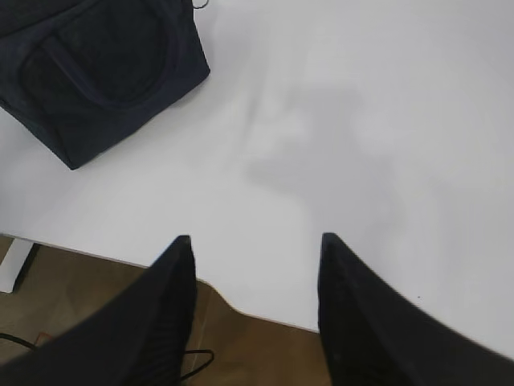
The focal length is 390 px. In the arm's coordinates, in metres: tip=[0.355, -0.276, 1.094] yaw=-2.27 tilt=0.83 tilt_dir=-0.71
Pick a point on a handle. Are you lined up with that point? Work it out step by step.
Handle: at (52, 44)
Going straight down, the gripper lands at: (243, 340)
Error right in the picture ≈ -0.177 m
Error up in the picture ≈ 0.237 m
Picture right, in the arm's axes = (cos(yaw), sin(yaw)) = (cos(-2.27), sin(-2.27)) = (-0.644, -0.765)
Picture up, in the arm's axes = (-sin(yaw), cos(yaw)) = (0.765, -0.644)
Move = error right * picture right + error up * picture up = -0.177 * (-0.644, -0.765) + 0.237 * (0.765, -0.644) = (0.295, -0.017) m
New position = tip + move = (0.355, -0.276) + (0.295, -0.017) = (0.650, -0.293) m
Length of the move = sqrt(0.295^2 + (-0.017)^2) = 0.295 m
Lined up (within 0.02 m)? 0.295 >= 0.02, so no
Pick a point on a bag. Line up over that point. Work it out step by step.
Bag: at (91, 67)
Going straight down, the gripper lands at: (243, 340)
Error right in the picture ≈ -0.148 m
Error up in the picture ≈ 0.229 m
Picture right, in the arm's axes = (cos(yaw), sin(yaw)) = (cos(-2.27), sin(-2.27)) = (-0.644, -0.765)
Picture up, in the arm's axes = (-sin(yaw), cos(yaw)) = (0.765, -0.644)
Move = error right * picture right + error up * picture up = -0.148 * (-0.644, -0.765) + 0.229 * (0.765, -0.644) = (0.270, -0.034) m
New position = tip + move = (0.355, -0.276) + (0.270, -0.034) = (0.625, -0.310) m
Length of the move = sqrt(0.270^2 + (-0.034)^2) = 0.272 m
Lined up already (within 0.02 m)? 0.272 >= 0.02, so no
